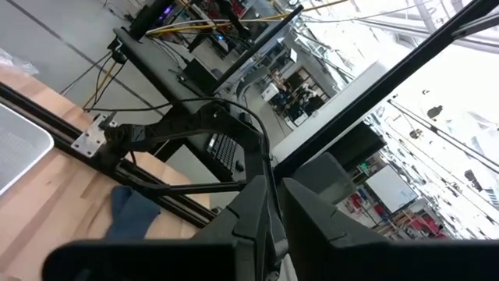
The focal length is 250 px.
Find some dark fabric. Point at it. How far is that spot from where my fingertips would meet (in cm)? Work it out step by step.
Where the fingertips would meet: at (275, 186), depth ≈ 11.0 cm
Dark fabric: at (134, 210), depth ≈ 59.9 cm
Forward = object depth − fingertip depth = 59.9 − 11.0 = 48.9 cm
Right of the fingertips ≈ -29.0 cm
Down from the fingertips ≈ 14.2 cm
Straight-line distance = √(forward² + right² + down²) = √(48.9² + (-29.0)² + 14.2²) = 58.6 cm
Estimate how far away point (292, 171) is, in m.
0.670
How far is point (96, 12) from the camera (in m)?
3.110
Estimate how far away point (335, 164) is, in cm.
222.6
